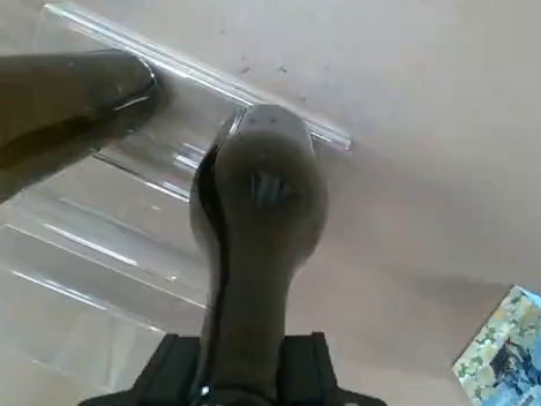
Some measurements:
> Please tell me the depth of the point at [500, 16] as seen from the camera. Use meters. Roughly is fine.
0.38 meters
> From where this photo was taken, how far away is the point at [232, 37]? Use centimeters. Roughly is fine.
40 centimeters
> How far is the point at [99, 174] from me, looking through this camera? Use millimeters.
451 millimeters
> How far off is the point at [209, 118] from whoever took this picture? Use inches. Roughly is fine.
17 inches
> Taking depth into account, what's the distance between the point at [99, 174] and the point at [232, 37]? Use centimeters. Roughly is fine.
19 centimeters
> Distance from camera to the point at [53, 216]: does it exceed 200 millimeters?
yes
